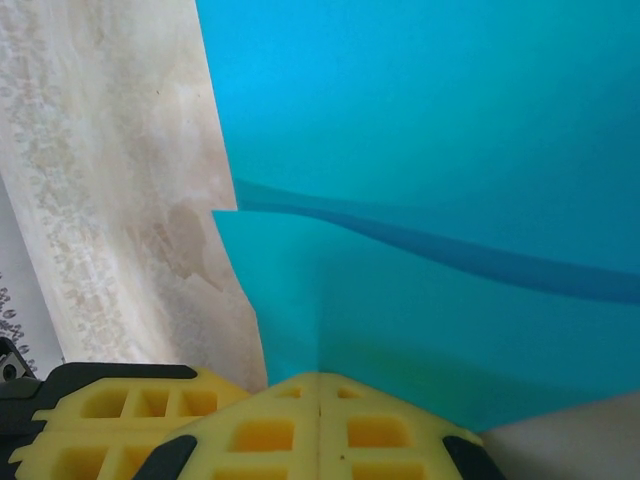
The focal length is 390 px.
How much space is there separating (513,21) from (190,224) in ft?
0.330

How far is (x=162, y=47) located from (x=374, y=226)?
7.9 cm

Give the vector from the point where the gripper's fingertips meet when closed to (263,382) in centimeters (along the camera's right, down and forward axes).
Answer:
(-1.7, 0.5, 2.2)

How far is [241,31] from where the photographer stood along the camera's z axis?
0.078 m

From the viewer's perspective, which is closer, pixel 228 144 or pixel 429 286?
pixel 429 286

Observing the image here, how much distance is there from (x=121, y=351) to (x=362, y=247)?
0.778 ft

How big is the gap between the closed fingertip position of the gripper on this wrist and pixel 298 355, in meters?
0.011

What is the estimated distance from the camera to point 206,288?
0.414ft

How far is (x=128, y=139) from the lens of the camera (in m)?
0.139

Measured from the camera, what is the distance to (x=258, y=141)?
0.278ft

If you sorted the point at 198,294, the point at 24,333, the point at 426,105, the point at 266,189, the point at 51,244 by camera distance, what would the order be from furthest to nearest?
the point at 24,333
the point at 51,244
the point at 198,294
the point at 266,189
the point at 426,105

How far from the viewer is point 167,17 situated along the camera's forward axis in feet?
0.317

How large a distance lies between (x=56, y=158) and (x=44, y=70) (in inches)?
2.18

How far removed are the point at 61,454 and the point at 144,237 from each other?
87 millimetres

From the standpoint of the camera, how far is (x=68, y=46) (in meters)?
0.157

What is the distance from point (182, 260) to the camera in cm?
13.4

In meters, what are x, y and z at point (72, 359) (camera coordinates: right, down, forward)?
(-0.312, 0.145, 0.490)

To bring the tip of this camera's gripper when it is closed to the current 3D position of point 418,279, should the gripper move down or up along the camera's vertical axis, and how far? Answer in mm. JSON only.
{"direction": "up", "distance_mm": 30}

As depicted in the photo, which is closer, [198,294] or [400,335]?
[400,335]

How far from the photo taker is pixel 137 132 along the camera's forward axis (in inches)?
5.16

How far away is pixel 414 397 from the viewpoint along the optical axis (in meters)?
0.073

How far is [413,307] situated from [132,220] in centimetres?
13.4

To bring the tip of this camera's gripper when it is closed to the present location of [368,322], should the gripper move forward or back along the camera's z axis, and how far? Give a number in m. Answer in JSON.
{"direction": "back", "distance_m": 0.017}

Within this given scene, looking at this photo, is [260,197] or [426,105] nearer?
[426,105]

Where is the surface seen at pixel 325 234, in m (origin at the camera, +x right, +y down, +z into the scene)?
(0.001, -0.002, 0.078)

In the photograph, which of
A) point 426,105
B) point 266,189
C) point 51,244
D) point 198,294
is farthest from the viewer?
point 51,244

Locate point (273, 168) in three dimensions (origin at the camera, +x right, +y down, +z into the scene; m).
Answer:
(-0.010, -0.016, 0.084)
